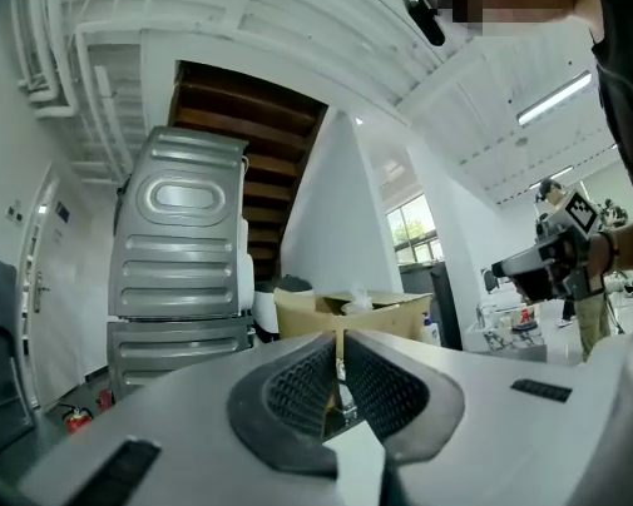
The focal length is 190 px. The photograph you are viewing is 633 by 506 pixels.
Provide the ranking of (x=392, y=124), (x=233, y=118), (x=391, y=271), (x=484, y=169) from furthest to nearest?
(x=484, y=169), (x=392, y=124), (x=233, y=118), (x=391, y=271)

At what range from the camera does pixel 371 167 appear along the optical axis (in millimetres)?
1321

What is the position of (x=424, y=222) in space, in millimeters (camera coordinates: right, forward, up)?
(2197, 3461, 617)

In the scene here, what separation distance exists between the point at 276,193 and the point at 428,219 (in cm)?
303.7

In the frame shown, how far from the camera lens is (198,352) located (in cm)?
57.8

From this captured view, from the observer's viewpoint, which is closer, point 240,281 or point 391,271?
point 240,281

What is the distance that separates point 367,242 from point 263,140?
126.9 centimetres

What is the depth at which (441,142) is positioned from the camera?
2073 millimetres

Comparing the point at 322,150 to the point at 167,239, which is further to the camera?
the point at 322,150

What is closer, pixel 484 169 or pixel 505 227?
pixel 484 169

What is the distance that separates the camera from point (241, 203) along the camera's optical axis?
83.8 cm

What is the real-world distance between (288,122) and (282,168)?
1.471 feet

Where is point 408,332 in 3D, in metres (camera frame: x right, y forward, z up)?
(0.363, 0.683, -0.327)

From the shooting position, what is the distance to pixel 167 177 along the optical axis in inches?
25.68

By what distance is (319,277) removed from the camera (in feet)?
5.931

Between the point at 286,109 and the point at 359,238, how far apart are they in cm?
126.8

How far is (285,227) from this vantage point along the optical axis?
221.4 centimetres

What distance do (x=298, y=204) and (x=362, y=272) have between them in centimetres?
133.2

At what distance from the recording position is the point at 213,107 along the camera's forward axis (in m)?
1.212

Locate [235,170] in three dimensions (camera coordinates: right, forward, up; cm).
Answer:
(-39.1, 82.0, 38.3)

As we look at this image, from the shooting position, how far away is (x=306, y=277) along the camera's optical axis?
204.3cm

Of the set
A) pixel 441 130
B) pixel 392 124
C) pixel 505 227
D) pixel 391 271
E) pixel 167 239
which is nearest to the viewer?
pixel 167 239

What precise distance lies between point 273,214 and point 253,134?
0.900 metres
